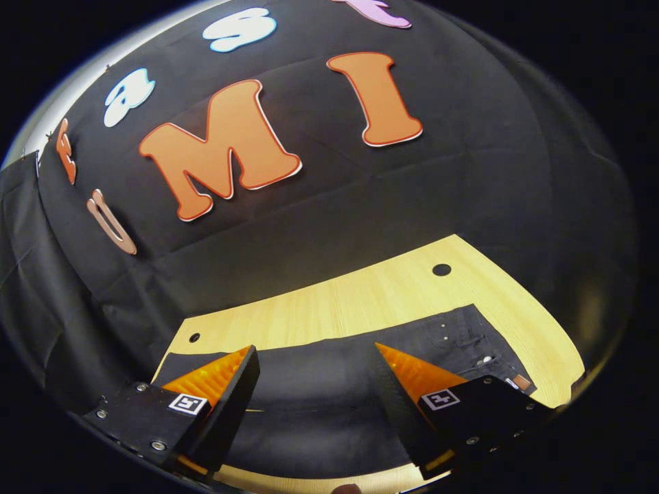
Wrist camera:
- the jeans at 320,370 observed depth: 37.0 cm
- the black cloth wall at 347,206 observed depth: 52.8 cm
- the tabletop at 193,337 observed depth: 59.7 cm
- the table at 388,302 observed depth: 51.1 cm
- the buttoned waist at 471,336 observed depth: 32.2 cm
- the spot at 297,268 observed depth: 61.9 cm
